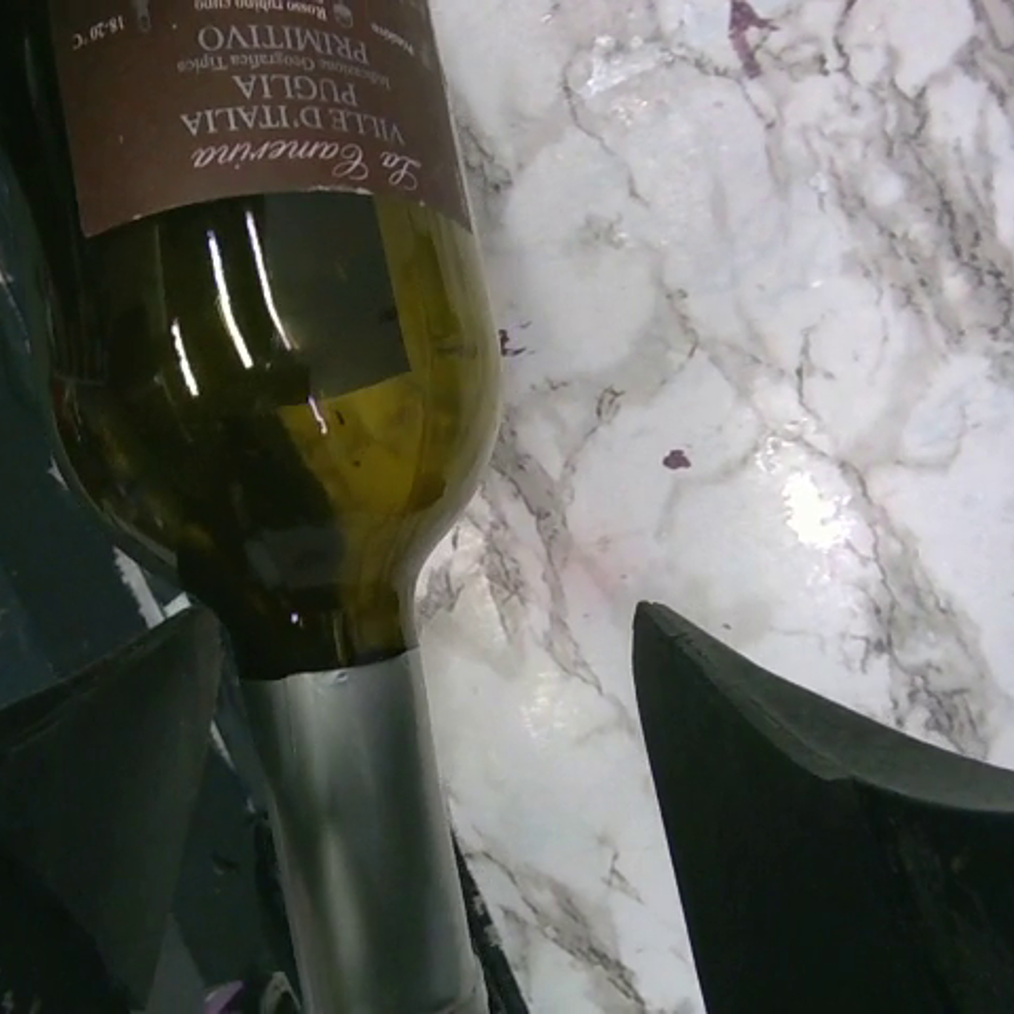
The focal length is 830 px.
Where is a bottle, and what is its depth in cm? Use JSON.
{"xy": [269, 358], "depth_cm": 10.8}
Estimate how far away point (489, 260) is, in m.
0.31
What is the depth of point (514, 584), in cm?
33.1
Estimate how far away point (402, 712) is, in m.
0.12
